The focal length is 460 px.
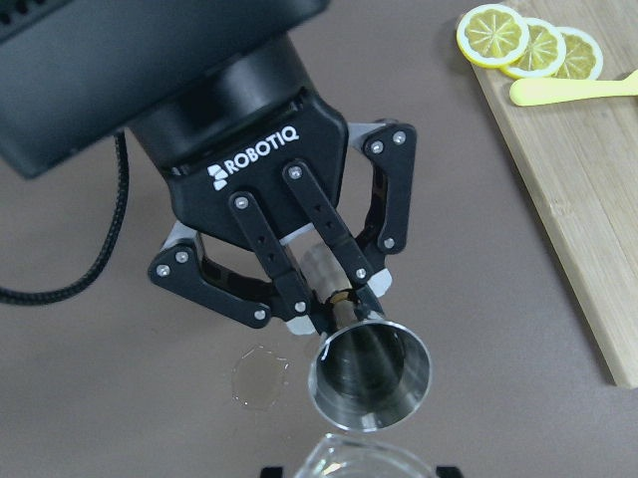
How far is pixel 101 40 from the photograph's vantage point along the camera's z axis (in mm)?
115

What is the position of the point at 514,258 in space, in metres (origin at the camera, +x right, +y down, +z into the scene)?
(0.161, 0.017, 0.381)

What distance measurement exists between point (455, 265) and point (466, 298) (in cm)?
2.8

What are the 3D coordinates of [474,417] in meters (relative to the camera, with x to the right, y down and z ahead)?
(0.119, 0.140, 0.358)

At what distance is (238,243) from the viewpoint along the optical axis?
0.635ft

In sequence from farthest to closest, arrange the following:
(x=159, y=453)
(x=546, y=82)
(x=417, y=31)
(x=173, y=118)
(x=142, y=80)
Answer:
(x=417, y=31) → (x=546, y=82) → (x=159, y=453) → (x=173, y=118) → (x=142, y=80)

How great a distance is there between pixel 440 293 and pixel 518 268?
0.07m

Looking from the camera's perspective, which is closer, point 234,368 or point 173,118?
point 173,118

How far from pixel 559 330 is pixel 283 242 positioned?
282 millimetres

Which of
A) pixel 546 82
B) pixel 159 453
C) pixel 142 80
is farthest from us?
pixel 546 82

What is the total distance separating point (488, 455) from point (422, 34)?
1.182ft

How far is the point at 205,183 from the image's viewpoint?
0.18 meters

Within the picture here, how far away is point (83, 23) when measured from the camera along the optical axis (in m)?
0.11

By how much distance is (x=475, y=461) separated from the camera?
35.2cm

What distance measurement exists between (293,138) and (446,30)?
1.020ft

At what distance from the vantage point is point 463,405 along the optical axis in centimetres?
35.9

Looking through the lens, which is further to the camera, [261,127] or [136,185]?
[136,185]

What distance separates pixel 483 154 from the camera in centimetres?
39.7

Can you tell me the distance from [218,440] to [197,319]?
0.09 m

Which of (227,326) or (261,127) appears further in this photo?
(227,326)

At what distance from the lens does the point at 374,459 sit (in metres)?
0.35

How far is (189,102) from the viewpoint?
6.16 inches

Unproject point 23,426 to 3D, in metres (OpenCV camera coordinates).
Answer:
(-0.229, 0.147, 0.354)
